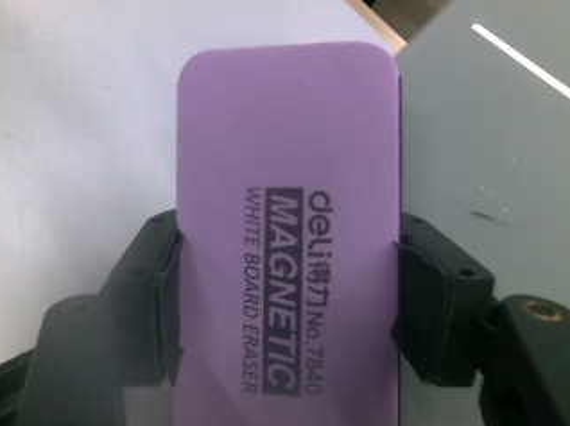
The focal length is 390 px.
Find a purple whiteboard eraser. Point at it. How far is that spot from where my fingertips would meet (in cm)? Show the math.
Where the fingertips would meet: at (277, 237), depth ≈ 11.2 cm
Purple whiteboard eraser: at (287, 197), depth ≈ 7.8 cm
Ahead = object depth - fingertip depth = 7.8 - 11.2 = -3.4 cm
Right of the fingertips ≈ -0.1 cm
Down from the fingertips ≈ -1.0 cm
Total distance = √(ahead² + right² + down²) = √((-3.4)² + (-0.1)² + (-1.0)²) = 3.5 cm
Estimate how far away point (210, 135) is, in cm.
8.0
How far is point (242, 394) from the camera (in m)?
0.077
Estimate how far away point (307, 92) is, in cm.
7.8
